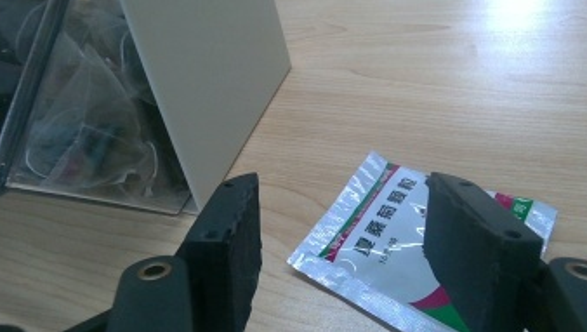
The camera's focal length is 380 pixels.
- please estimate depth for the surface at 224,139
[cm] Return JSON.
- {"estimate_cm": 20.1}
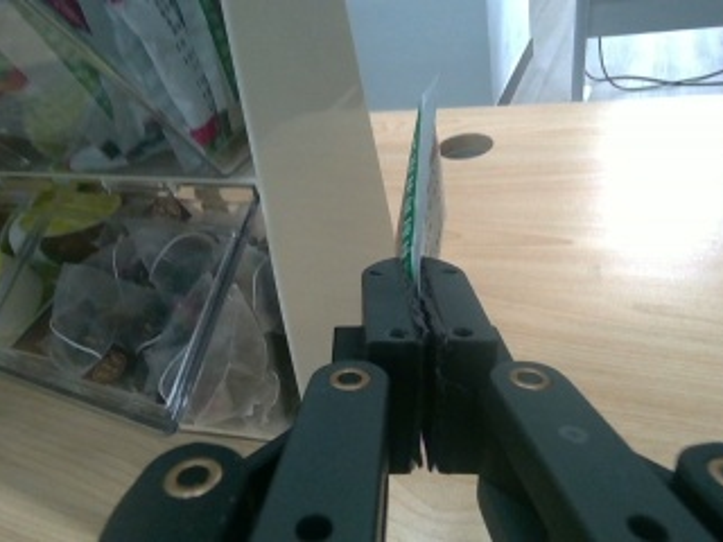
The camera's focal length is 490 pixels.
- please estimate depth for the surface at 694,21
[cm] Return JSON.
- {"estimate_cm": 149.0}
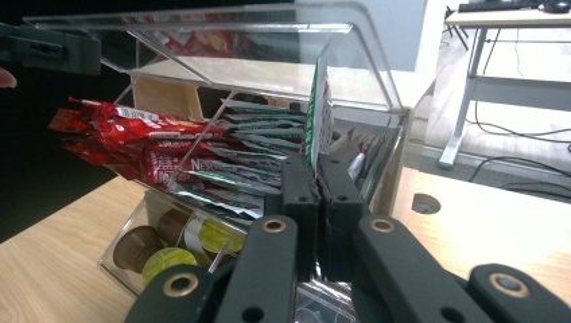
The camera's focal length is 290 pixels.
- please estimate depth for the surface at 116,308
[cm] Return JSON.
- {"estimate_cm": 34.8}
